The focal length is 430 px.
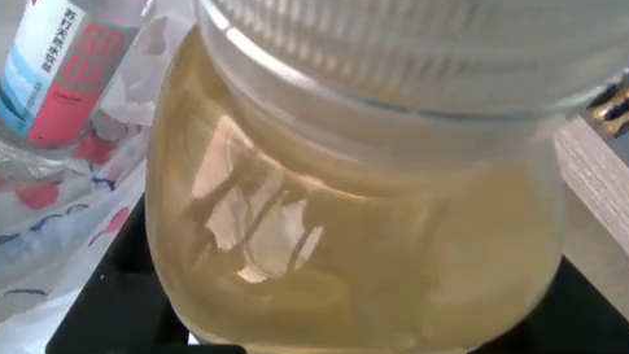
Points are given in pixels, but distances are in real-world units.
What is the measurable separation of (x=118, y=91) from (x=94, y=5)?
0.13m

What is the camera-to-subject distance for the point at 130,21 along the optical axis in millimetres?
213

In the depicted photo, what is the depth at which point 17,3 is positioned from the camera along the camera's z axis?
0.984ft

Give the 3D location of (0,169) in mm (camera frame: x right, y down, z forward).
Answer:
(-224, -5, 280)

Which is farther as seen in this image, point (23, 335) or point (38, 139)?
point (38, 139)

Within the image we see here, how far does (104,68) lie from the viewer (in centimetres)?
22.4

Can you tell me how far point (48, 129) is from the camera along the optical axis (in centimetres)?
24.4

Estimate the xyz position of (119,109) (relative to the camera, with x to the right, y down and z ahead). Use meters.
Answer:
(-0.158, -0.055, 0.328)

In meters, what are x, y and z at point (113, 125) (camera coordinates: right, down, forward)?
(-0.169, -0.044, 0.339)

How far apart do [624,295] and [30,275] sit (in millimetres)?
343

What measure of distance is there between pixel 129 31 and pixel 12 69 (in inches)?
3.05

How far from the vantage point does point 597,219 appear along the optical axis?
244 millimetres

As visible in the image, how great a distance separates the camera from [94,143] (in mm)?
329

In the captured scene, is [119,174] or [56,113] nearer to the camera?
[56,113]

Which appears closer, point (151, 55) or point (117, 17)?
point (117, 17)

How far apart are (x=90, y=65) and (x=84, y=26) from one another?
23 mm

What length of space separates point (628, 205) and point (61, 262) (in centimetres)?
31.3

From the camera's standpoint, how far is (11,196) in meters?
0.28

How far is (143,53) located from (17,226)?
154 mm

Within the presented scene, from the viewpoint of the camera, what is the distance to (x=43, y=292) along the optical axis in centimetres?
21.4

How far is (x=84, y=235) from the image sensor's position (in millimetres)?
259
